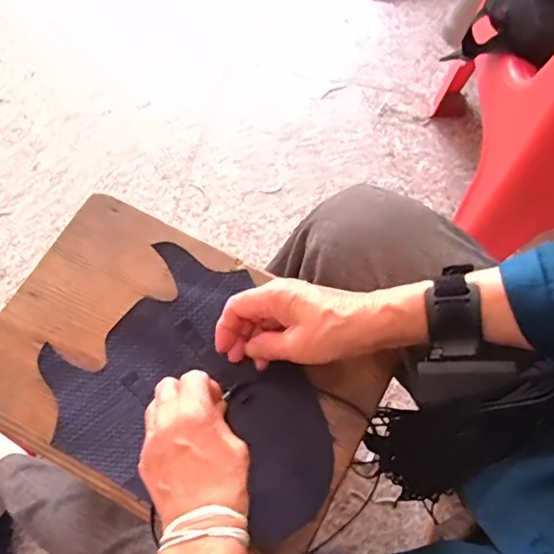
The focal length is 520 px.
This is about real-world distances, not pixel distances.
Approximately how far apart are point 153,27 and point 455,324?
1.08 metres

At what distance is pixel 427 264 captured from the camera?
42.2cm

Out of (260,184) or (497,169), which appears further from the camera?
(260,184)

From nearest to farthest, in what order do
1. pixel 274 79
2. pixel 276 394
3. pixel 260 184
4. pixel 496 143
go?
pixel 276 394 < pixel 496 143 < pixel 260 184 < pixel 274 79

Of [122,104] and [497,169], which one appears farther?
[122,104]

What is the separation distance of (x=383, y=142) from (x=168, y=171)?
42.0cm

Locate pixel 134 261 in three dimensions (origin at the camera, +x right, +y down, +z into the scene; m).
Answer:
(-0.129, -0.012, 0.483)

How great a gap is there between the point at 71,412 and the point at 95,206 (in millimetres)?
197

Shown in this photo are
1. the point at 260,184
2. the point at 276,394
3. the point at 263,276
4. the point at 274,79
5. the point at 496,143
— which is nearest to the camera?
the point at 276,394

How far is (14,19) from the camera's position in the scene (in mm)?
1160

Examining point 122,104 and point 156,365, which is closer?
point 156,365

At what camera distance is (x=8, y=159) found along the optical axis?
3.423ft

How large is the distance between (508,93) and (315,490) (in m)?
0.56

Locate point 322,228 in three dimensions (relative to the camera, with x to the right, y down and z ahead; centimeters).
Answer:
(4.0, -4.0, 45.2)

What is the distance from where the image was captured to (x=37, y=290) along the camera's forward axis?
0.48 meters

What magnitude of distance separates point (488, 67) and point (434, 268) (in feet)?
1.55

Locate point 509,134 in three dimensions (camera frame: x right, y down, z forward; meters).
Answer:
(0.311, -0.187, 0.697)

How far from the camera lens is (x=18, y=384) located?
44.5 cm

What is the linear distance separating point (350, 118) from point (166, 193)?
39.2 centimetres

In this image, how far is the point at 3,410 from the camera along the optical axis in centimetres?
43.9

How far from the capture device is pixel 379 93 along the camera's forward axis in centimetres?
108.0

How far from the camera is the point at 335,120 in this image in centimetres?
105.7

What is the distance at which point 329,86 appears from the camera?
1.09 metres
